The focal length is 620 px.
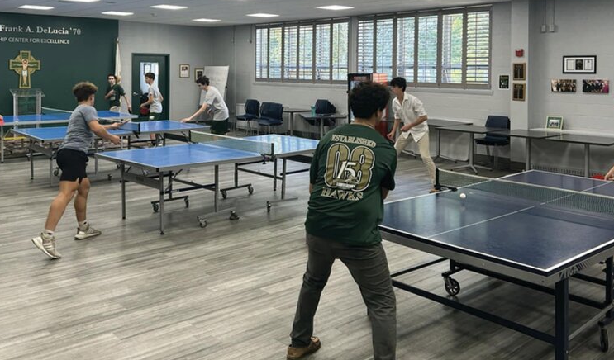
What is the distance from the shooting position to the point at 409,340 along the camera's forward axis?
12.6 ft

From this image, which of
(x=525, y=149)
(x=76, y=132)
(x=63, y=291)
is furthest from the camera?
(x=525, y=149)

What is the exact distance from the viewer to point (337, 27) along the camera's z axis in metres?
14.4

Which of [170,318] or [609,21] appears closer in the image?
[170,318]

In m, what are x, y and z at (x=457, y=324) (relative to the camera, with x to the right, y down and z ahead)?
(0.98, 0.95, 4.12)

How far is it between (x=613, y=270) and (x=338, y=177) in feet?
6.42

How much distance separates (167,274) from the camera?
16.7 feet

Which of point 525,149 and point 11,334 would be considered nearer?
point 11,334

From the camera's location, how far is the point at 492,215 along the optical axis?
4012 mm

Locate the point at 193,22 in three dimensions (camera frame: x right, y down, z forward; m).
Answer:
(-2.94, -4.09, 16.07)

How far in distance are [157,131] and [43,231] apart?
346cm

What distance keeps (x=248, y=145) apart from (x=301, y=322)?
13.5 feet

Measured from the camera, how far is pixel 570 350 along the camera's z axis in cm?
373

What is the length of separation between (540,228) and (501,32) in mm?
8291

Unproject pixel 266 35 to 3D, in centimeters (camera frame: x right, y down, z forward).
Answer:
(-106, -380, 1626)

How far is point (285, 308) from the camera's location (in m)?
4.38

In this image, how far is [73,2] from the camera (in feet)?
38.4

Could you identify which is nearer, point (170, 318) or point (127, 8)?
point (170, 318)

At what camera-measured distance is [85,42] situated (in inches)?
598

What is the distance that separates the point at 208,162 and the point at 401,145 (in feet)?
10.7

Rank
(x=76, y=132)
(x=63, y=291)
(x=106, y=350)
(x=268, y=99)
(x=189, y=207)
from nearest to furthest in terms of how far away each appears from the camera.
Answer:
(x=106, y=350)
(x=63, y=291)
(x=76, y=132)
(x=189, y=207)
(x=268, y=99)

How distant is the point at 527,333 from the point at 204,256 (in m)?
3.05

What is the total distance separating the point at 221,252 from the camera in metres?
5.74
